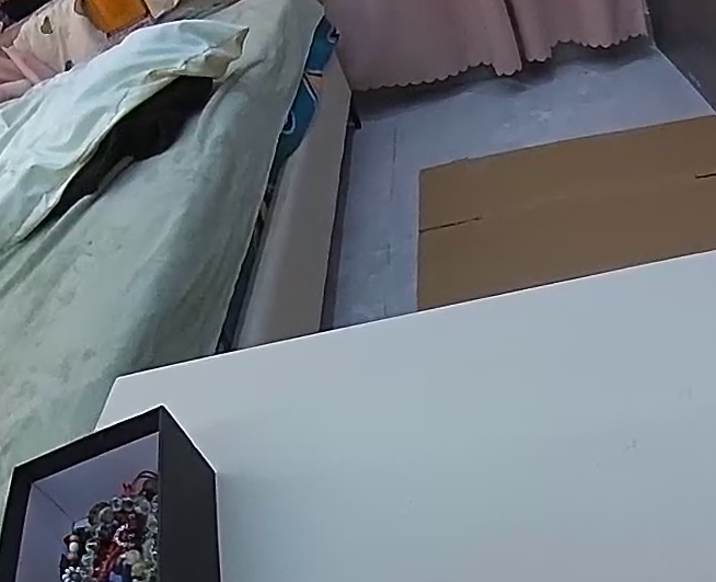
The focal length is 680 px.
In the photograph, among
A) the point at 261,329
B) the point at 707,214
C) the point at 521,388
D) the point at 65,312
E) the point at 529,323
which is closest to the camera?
the point at 521,388

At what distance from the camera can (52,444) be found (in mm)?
452

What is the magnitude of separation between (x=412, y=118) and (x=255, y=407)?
4.765 feet

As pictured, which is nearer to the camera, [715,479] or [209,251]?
[715,479]

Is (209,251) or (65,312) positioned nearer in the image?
(65,312)

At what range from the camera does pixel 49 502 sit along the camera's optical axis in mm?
355

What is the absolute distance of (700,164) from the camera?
3.924ft

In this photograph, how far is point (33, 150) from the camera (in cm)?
87.8

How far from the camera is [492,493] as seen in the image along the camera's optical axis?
0.299m

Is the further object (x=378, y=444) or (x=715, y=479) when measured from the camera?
(x=378, y=444)

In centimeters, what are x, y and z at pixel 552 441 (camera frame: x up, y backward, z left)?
(-7.0, -30.9, -9.4)

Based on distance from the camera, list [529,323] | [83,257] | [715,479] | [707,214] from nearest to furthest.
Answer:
[715,479] → [529,323] → [83,257] → [707,214]

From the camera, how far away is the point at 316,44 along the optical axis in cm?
144.7

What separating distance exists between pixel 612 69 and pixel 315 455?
1.594m

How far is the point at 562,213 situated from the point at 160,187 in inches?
29.70

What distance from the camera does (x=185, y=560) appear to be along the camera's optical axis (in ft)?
0.928

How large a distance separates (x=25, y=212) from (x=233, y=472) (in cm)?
60.1

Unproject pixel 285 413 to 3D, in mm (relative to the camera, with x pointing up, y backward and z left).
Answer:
(-71, -388, 43)

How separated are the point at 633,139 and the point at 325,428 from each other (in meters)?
1.208

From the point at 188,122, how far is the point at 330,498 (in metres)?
0.704

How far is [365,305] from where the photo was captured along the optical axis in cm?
120.0

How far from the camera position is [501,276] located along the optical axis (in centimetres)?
113.7

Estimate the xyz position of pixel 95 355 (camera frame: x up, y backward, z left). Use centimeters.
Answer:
(-4.8, -53.0, 21.8)
